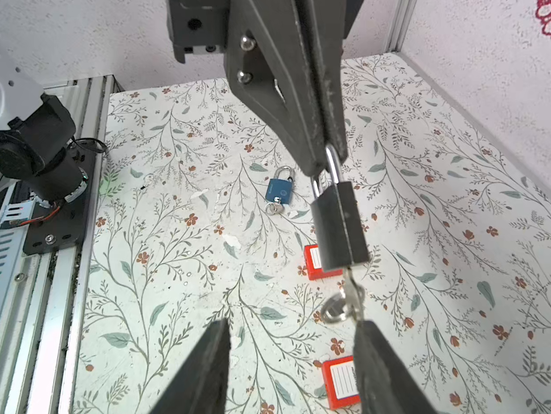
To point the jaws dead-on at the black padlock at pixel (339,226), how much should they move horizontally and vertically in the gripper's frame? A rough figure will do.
2 centimeters right, then 2 centimeters up

